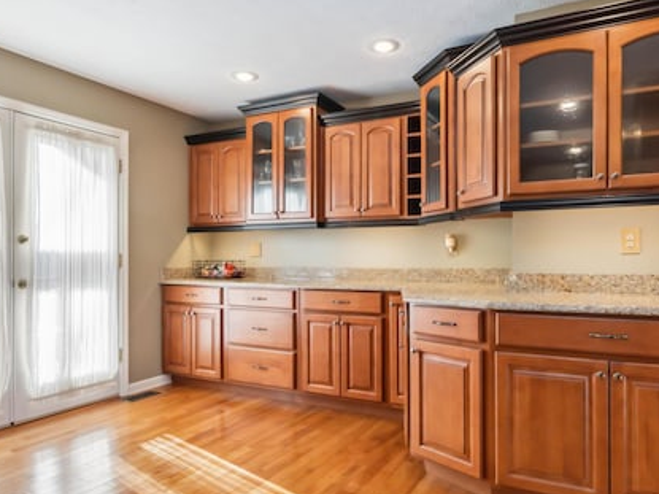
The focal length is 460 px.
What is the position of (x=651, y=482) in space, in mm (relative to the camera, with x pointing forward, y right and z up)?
(1631, 1235, -900)

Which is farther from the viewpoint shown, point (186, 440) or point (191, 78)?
point (191, 78)

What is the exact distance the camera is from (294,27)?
287 cm

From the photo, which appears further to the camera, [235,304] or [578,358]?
[235,304]

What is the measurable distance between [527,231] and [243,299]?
2236 mm

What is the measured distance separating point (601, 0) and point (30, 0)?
2.96 m

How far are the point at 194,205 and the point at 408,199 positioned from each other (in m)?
2.14

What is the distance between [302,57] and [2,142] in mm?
1995

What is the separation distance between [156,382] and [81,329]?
0.85 meters

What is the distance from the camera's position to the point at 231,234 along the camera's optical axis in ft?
15.4

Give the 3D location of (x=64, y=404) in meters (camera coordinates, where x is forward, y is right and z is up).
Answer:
(3.41, -1.91, -1.15)

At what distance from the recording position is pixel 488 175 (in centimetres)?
244

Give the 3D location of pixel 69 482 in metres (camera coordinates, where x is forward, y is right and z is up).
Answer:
(2.28, -1.27, -1.16)

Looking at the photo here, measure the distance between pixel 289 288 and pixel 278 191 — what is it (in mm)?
879

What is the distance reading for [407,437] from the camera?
2.50m

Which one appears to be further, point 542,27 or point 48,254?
point 48,254

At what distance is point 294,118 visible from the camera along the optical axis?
3.91m

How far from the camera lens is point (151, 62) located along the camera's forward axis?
11.1 feet

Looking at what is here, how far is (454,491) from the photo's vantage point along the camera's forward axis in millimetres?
2091

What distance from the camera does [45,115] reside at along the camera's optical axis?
134 inches

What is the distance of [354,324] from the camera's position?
3294mm

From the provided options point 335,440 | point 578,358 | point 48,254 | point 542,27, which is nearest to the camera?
point 578,358

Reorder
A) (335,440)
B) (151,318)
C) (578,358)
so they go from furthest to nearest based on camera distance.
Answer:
(151,318) > (335,440) > (578,358)
